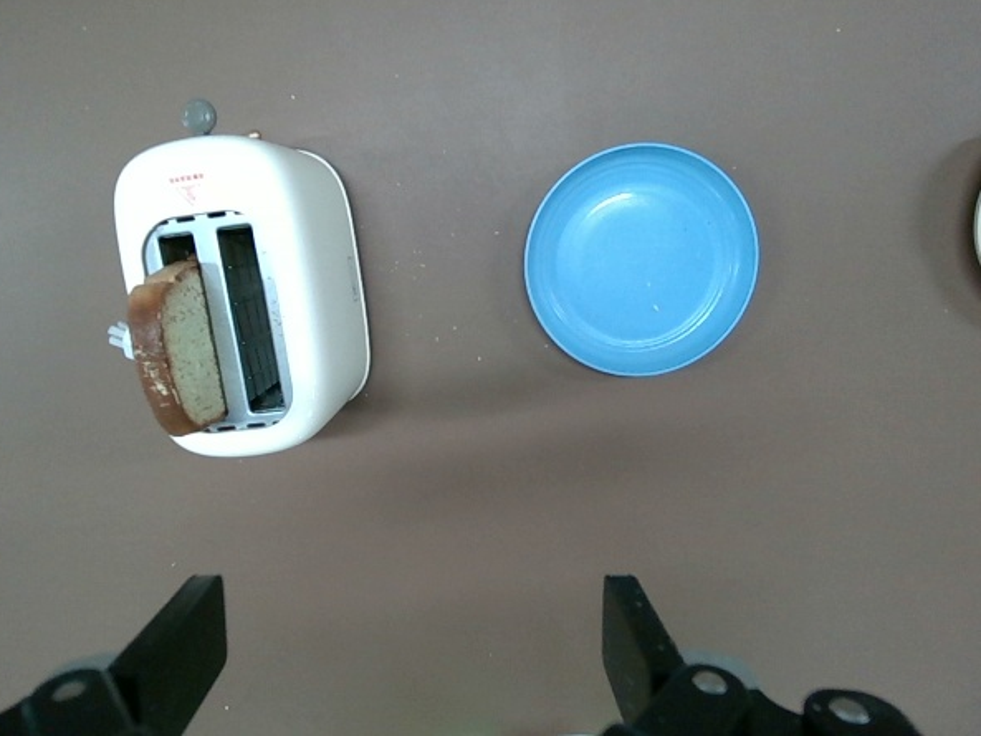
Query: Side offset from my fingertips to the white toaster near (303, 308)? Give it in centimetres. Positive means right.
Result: -9.5
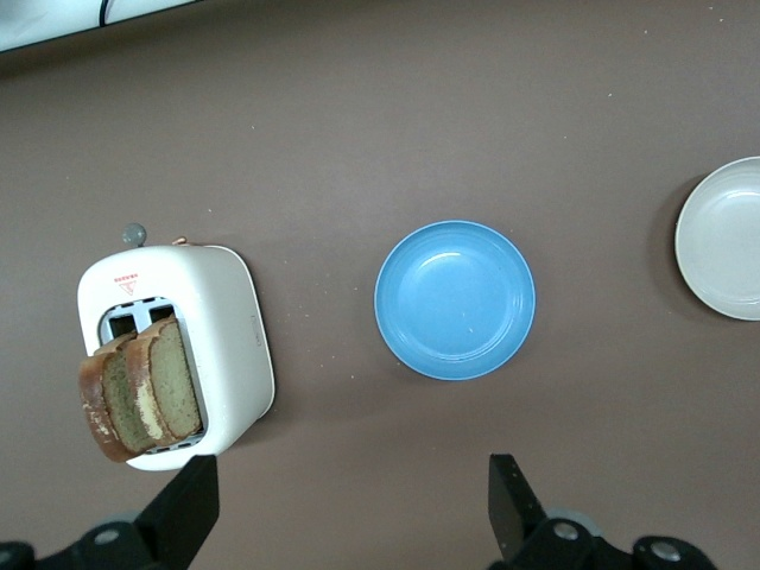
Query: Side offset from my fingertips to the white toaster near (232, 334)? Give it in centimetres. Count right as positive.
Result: -15.2
